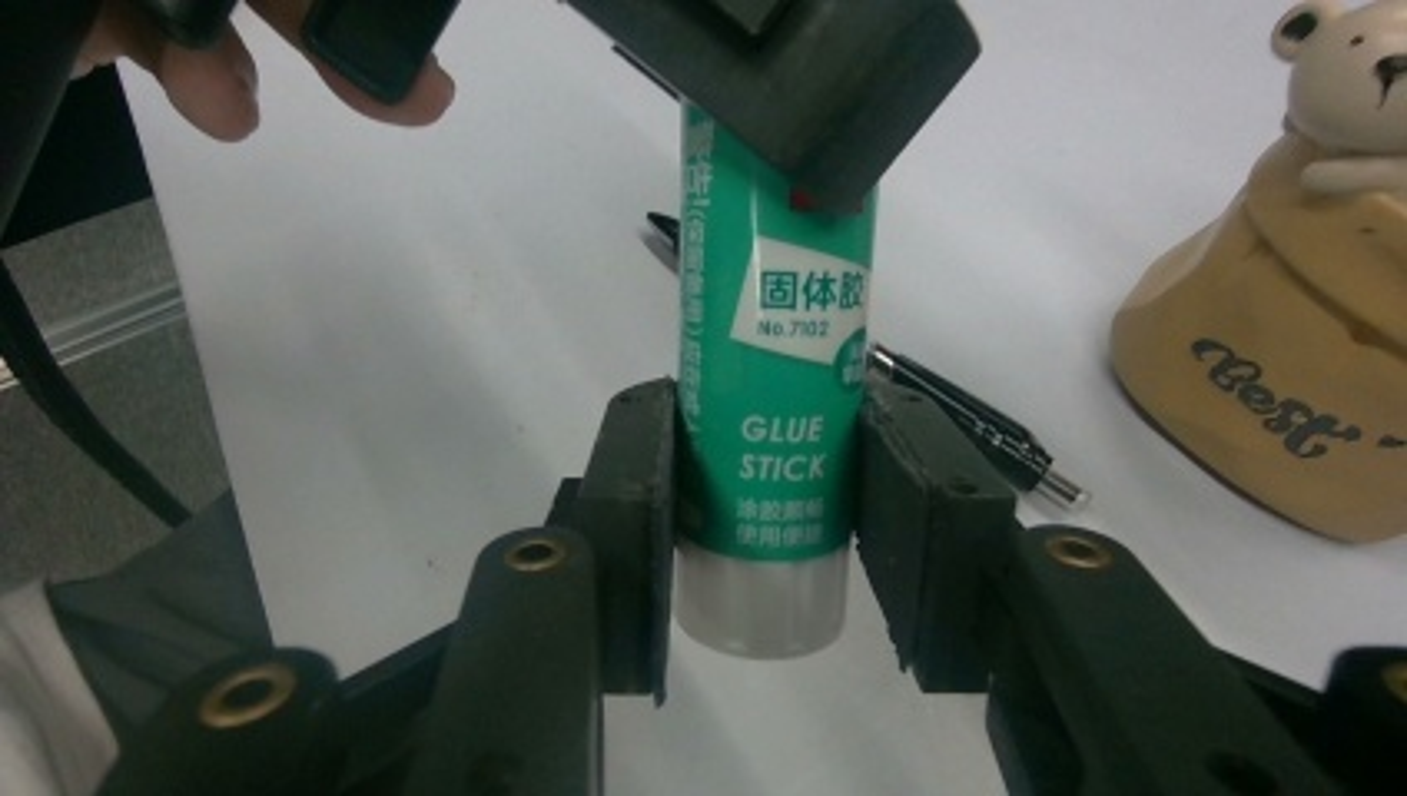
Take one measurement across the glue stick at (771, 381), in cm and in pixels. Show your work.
Actual size ≈ 2.2 cm
Endpoints: (678, 378), (861, 384)
Size in pixels = √((861 - 678)² + (384 - 378)²) = 183 px
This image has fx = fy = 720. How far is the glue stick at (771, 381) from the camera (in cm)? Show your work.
Depth = focal length × actual size / size in pixels = 720 × 2.2 / 183 = 8.7 cm
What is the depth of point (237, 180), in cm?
26.0
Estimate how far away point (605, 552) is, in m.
0.071
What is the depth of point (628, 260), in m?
0.230
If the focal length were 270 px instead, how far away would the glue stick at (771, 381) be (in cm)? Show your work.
Depth = focal length × actual size / size in pixels = 270 × 2.2 / 183 = 3.2 cm
